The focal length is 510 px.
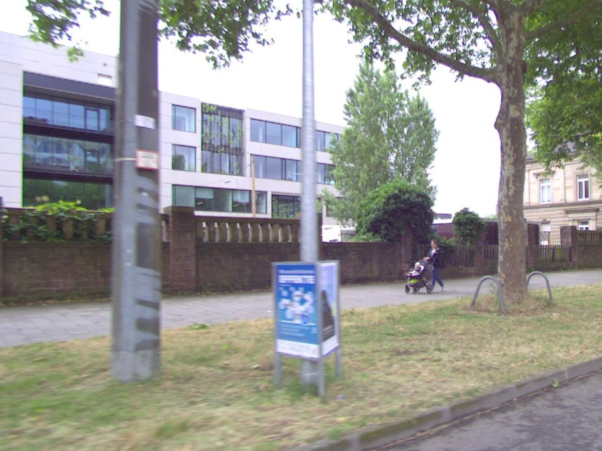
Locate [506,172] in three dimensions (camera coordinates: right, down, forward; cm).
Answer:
(436, -109, 1041)

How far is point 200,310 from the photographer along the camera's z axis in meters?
11.5

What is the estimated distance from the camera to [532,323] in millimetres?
8279

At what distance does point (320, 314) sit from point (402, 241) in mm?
10880

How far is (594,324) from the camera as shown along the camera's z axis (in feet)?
26.1

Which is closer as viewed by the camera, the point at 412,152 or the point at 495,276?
the point at 495,276

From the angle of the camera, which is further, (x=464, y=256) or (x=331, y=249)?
(x=464, y=256)

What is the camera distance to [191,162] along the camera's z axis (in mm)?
52964

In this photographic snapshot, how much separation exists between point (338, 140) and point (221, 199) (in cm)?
2181

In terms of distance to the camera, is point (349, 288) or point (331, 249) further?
point (331, 249)

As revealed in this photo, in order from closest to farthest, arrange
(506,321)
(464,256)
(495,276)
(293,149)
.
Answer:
(506,321) < (495,276) < (464,256) < (293,149)

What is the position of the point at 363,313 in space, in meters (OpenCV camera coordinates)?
(1.31, 1.77, 10.56)

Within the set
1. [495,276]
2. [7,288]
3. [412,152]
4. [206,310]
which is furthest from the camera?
[412,152]

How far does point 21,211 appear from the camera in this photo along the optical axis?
13589 millimetres

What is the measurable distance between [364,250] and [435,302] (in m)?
7.95

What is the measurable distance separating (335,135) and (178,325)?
3042cm

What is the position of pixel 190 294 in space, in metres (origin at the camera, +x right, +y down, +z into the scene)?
(-3.11, 1.91, 15.15)

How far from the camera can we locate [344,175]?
120 feet

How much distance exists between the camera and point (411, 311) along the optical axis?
33.3 ft

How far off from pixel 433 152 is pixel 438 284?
23.5 metres

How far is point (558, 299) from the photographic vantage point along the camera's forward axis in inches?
467

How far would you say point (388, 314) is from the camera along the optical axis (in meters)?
9.62

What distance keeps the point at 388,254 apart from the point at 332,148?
19.7 m
